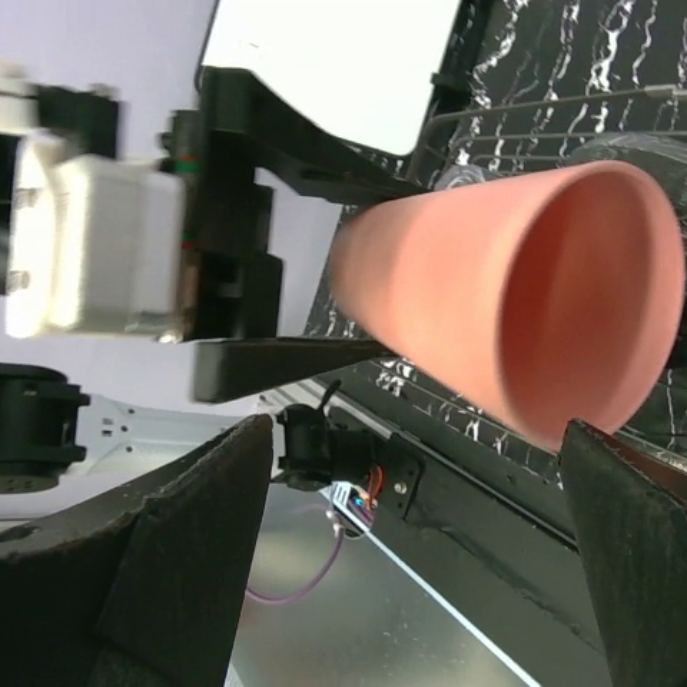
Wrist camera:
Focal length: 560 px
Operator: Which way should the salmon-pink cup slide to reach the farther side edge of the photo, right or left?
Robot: left
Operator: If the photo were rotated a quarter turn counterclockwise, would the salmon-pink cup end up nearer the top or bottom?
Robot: top
